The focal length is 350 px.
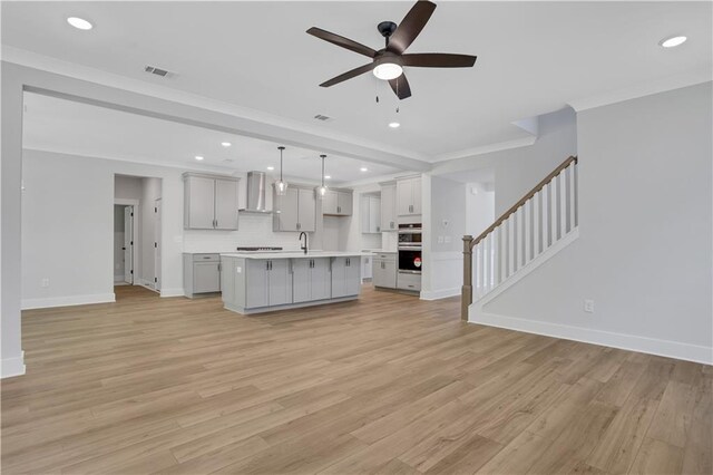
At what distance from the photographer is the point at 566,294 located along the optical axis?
4238 millimetres

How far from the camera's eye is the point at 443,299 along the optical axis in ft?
23.1

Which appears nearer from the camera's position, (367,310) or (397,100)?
(397,100)

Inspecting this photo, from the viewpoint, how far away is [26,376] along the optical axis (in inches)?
117

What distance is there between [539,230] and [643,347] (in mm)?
1816

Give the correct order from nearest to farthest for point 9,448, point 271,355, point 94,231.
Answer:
1. point 9,448
2. point 271,355
3. point 94,231

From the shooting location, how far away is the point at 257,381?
2900 millimetres

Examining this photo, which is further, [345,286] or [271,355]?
[345,286]

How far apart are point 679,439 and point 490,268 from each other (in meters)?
3.37

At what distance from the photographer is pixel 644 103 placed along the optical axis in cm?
373

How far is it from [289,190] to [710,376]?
7.81 m

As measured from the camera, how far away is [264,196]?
826 cm

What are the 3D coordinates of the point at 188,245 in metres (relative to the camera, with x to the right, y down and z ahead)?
(-3.58, 0.18, 7.55)

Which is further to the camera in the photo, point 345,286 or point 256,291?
point 345,286

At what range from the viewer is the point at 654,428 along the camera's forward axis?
221cm

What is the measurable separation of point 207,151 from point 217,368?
4.40m

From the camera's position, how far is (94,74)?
3.34 metres

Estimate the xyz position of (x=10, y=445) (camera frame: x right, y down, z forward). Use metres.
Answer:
(-1.93, 1.16, 1.97)

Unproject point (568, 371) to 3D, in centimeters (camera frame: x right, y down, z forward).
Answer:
(189, 120, 315)

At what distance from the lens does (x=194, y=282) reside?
23.2ft

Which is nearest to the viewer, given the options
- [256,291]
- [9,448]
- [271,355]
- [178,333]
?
[9,448]

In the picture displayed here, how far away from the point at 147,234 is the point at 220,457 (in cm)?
805

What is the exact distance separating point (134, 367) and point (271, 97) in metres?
3.05
